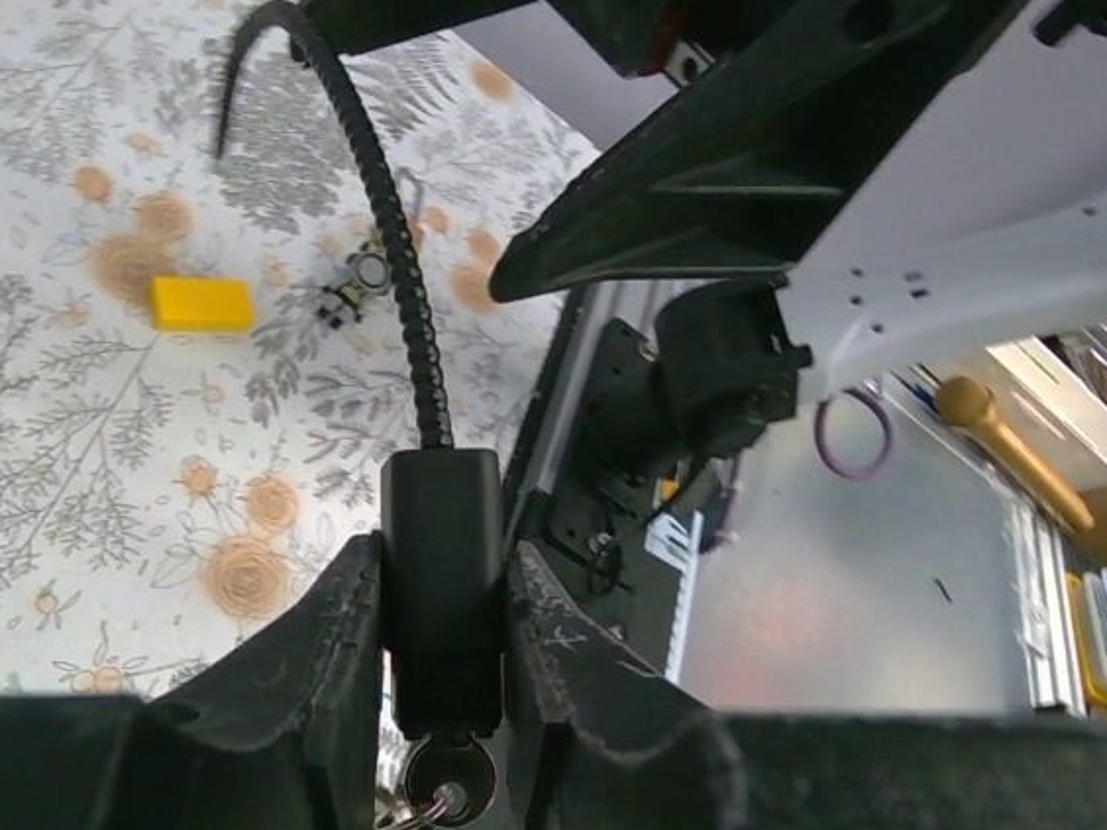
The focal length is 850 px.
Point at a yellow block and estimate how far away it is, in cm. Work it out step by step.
Pixel: (205, 305)
Edges: (152, 304), (252, 304)
Apparent size = 252 - 152 = 100 px
Physical size ≈ 5.1 cm
Distance from the camera = focal length * physical size / apparent size = 850 * 5.1 / 100 = 43.4 cm
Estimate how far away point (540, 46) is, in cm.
69.2
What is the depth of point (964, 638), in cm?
69.9
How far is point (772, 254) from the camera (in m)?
0.193
